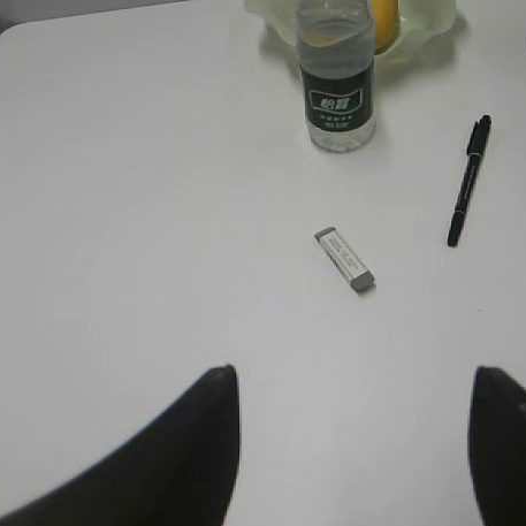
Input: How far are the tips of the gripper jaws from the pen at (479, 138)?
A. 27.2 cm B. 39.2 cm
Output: B
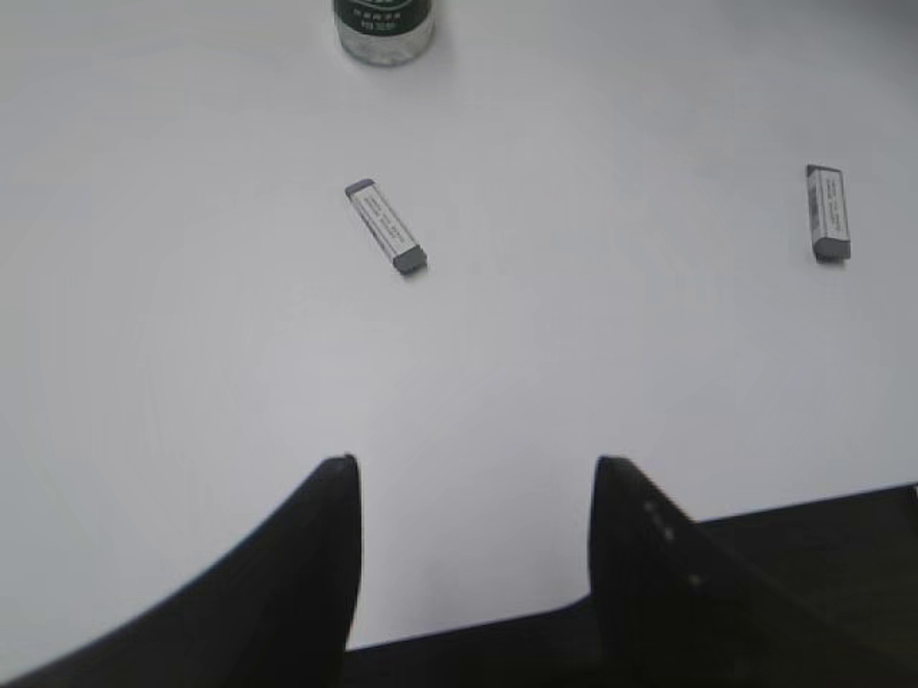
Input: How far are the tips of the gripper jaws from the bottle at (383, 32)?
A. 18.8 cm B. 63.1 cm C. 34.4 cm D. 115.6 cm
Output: C
